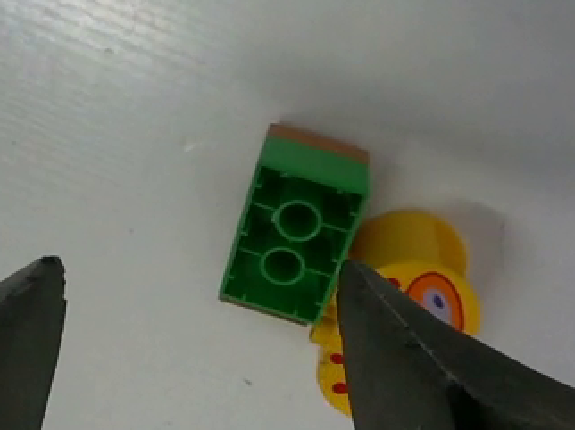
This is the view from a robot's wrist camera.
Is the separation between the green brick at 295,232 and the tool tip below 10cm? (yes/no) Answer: yes
